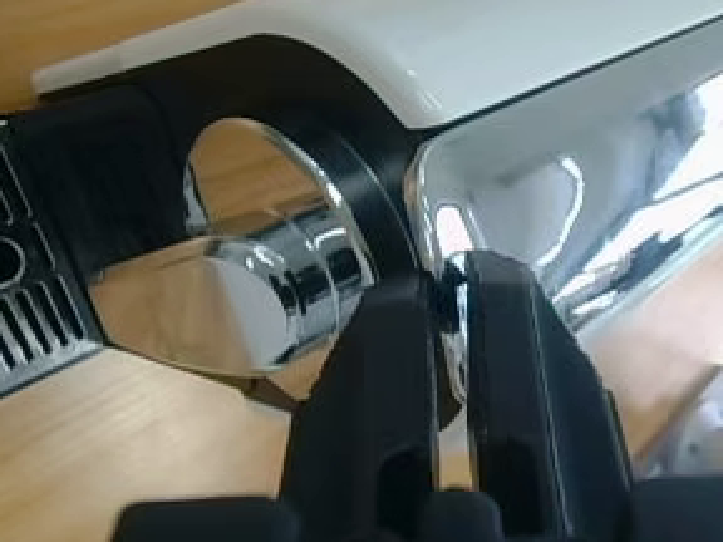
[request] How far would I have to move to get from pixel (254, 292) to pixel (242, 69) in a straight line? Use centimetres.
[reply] 4.7
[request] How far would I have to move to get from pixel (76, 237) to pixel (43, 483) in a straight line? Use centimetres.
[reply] 10.1
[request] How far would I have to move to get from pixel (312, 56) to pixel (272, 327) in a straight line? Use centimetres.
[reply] 5.1
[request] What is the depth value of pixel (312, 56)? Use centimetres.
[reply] 14.2
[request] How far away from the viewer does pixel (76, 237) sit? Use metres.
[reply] 0.261
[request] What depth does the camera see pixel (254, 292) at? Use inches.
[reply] 5.5
